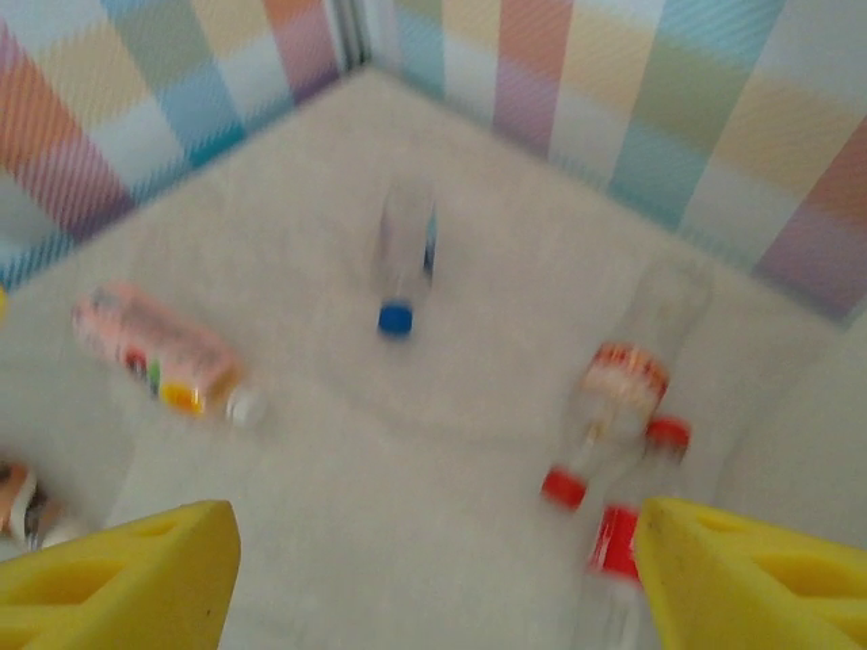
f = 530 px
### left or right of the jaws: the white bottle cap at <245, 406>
left

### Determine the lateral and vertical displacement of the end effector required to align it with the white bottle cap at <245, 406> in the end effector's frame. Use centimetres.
left 14.9, then down 17.4

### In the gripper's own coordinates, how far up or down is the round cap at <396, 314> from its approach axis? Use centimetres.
down 12.6

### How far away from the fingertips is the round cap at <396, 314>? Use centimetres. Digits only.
38.3

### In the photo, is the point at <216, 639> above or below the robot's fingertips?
below

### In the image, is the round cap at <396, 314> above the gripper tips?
yes

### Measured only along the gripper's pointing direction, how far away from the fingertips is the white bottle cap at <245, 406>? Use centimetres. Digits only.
28.7

